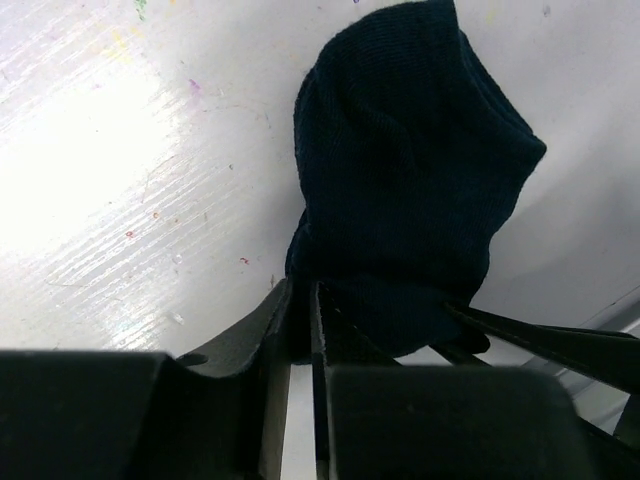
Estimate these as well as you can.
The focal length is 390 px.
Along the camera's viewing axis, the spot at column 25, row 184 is 5.3 inches out.
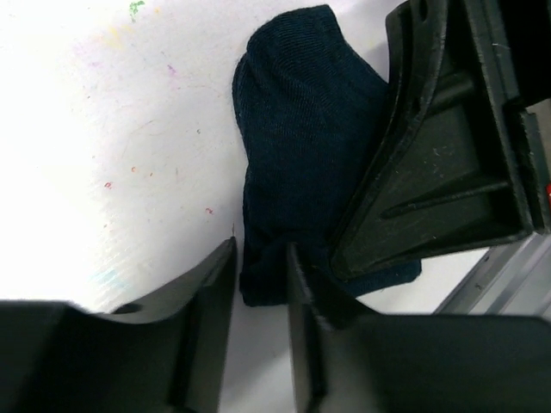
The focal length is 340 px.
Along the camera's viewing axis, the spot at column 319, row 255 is 6.3 inches out.
